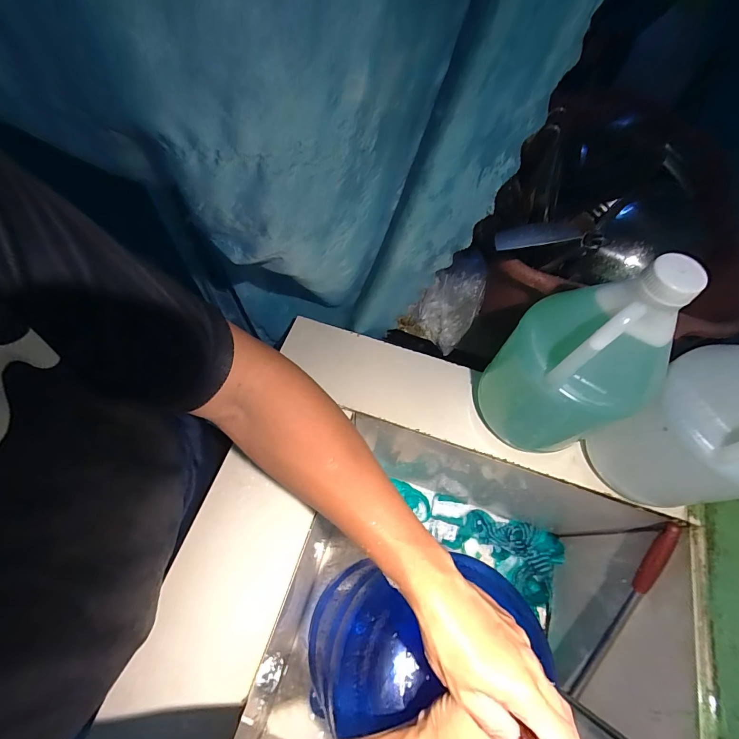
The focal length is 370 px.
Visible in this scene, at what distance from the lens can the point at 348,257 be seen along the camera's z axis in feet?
1.39

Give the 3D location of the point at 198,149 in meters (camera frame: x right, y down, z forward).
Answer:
(-0.111, -0.143, 0.242)

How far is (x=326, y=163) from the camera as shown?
271mm

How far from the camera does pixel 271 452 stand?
27.9 cm

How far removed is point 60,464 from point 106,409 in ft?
0.12

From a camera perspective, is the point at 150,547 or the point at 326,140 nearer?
the point at 326,140

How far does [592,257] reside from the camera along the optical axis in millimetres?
548

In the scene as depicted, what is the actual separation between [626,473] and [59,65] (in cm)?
60.9

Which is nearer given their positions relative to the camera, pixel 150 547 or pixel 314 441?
pixel 314 441

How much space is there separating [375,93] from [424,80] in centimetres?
6.4

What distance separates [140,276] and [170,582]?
1.298 feet

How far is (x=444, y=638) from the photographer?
0.914 ft

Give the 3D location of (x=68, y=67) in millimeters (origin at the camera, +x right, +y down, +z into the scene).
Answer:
(-164, -164, 203)

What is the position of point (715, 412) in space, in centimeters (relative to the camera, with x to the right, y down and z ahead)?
(33.1, 4.1, 35.6)

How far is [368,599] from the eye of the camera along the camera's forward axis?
437 millimetres

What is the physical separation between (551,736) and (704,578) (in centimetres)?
35.7

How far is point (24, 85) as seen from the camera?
8.79 inches

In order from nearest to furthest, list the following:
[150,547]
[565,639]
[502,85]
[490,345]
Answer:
[502,85] → [150,547] → [490,345] → [565,639]

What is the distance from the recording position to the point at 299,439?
0.897 feet

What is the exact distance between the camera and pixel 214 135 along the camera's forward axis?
0.23m

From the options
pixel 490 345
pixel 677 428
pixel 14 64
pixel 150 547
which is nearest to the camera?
pixel 14 64

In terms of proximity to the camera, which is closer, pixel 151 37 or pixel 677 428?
pixel 151 37

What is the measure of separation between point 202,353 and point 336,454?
0.387 feet
